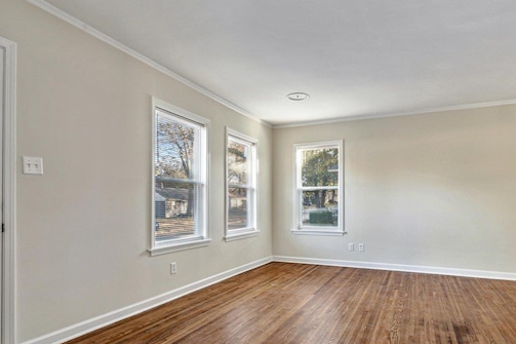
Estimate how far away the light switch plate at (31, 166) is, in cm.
234.8
